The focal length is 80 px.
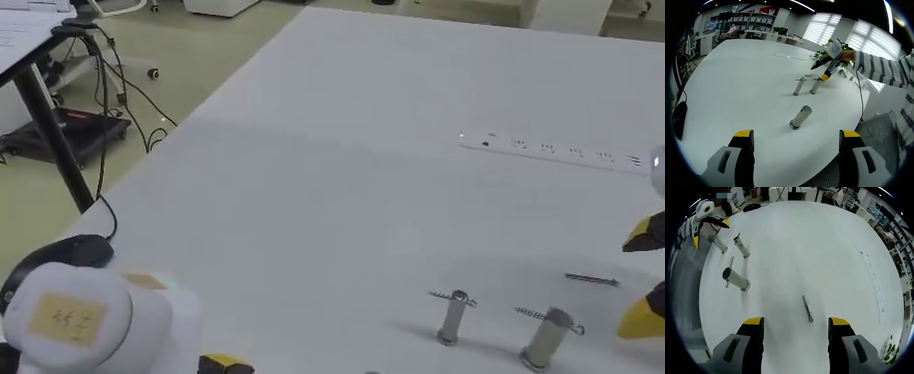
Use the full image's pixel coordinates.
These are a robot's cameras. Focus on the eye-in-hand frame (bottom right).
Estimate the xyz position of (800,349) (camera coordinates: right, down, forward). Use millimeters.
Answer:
(14, 129, 118)

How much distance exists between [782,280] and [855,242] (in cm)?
30.6

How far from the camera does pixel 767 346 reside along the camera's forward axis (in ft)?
0.384

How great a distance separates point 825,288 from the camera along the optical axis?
15.9 centimetres

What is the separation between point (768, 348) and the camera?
116 mm

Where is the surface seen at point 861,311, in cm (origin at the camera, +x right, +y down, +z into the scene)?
(16.9, 7.3, 14.3)

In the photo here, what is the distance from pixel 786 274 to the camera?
0.164 meters

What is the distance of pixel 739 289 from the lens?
0.149m

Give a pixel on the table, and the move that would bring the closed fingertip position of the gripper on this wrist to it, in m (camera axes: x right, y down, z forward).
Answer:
(812, 246), offset (0.045, -0.154, 0.068)

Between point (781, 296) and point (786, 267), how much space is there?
62 mm

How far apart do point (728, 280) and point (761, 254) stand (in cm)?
10.7

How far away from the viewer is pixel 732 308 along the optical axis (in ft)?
0.443

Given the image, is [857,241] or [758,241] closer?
[758,241]

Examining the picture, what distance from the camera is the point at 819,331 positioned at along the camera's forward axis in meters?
0.132

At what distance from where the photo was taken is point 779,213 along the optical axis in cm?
25.1

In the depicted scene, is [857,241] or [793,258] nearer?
[793,258]

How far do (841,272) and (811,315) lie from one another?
12.3cm

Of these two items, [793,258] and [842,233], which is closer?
[793,258]
